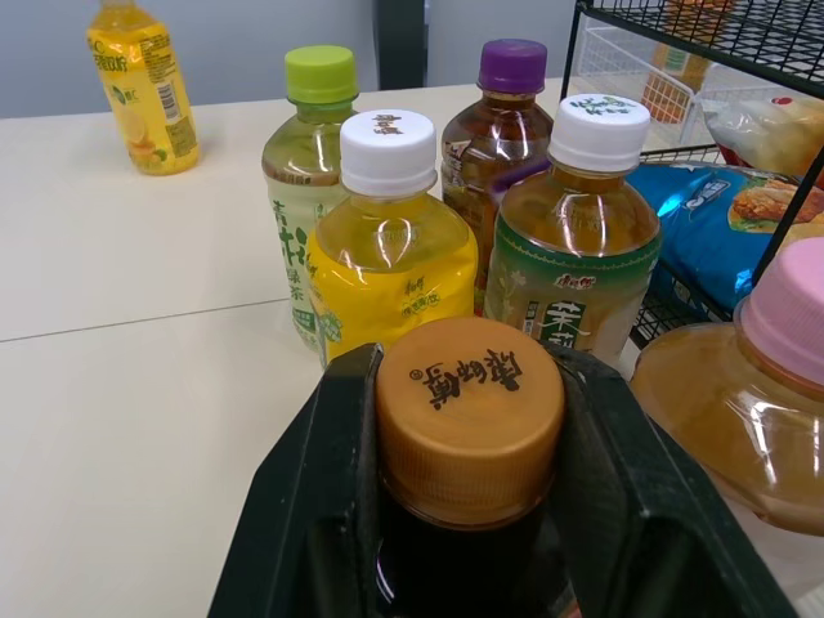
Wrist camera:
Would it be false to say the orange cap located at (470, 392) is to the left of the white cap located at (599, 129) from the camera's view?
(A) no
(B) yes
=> (A) no
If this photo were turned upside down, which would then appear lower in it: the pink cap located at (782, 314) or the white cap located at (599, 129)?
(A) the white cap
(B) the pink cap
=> (A) the white cap
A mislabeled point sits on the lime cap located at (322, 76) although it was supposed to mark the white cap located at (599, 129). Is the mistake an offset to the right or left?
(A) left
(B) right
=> (A) left
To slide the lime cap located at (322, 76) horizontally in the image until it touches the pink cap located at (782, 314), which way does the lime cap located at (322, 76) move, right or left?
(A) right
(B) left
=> (A) right
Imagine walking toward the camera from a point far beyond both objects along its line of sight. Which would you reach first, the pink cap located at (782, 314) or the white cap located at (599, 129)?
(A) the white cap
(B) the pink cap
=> (A) the white cap
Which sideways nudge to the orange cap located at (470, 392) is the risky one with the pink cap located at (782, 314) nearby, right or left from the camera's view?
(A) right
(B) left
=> (A) right
